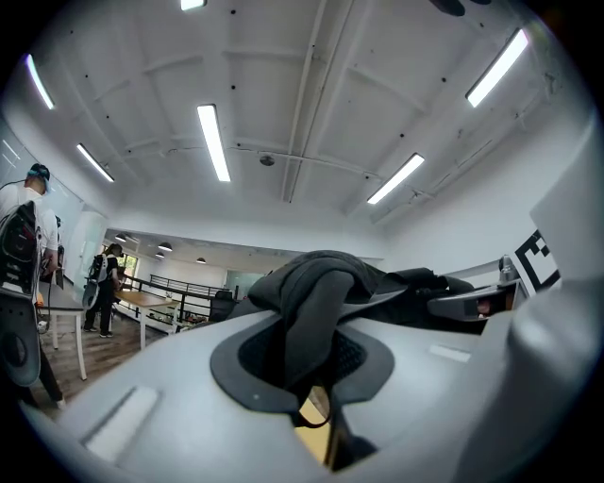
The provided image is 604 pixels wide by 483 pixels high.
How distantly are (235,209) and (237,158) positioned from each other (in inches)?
47.80

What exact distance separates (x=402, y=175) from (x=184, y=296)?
15.104ft

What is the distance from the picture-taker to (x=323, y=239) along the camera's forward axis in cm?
351.7

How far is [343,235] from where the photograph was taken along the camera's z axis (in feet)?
12.08

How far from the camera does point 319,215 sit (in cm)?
374.1

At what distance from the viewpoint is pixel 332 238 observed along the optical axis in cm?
358.8

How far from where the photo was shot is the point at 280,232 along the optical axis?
3.33m

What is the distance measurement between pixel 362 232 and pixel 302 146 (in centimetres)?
283.0

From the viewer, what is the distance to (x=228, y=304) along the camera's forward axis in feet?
7.88

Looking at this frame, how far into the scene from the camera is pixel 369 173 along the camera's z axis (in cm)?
214.2

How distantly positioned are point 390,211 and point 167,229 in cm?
563.6

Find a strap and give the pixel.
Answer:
[317, 302]

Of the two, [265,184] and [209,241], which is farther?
[265,184]

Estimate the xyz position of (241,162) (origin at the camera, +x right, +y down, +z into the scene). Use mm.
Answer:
(-1225, -1649, 2719)

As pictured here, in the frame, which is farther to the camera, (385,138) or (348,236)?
(348,236)

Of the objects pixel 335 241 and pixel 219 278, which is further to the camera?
pixel 219 278

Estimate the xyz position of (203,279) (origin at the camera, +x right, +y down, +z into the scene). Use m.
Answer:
(-3.895, 1.661, 5.102)

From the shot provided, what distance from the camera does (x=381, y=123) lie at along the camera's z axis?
5.485 feet
